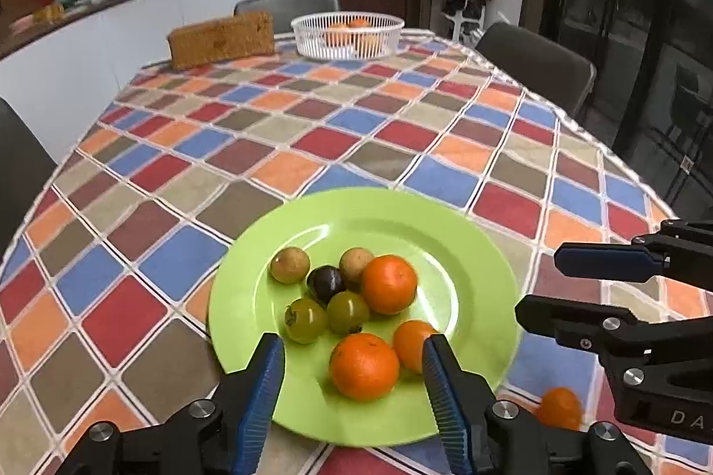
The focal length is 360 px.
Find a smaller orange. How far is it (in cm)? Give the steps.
Position in the image: (410, 338)
Edge pixels: (403, 364), (420, 320)
Size in the image = √((420 − 403)² + (364 − 320)²) = 47 px
True size ≈ 2.8 cm
Distance = focal length × true size / size in the image = 360 × 2.8 / 47 = 21.4 cm
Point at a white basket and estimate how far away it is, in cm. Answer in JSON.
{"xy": [323, 35], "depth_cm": 64.7}
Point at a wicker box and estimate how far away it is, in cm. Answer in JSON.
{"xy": [246, 35], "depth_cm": 69.1}
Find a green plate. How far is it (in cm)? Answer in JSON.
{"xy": [467, 288], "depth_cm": 25.6}
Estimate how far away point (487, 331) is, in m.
0.225
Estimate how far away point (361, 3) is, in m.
1.902
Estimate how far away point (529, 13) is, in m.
1.366
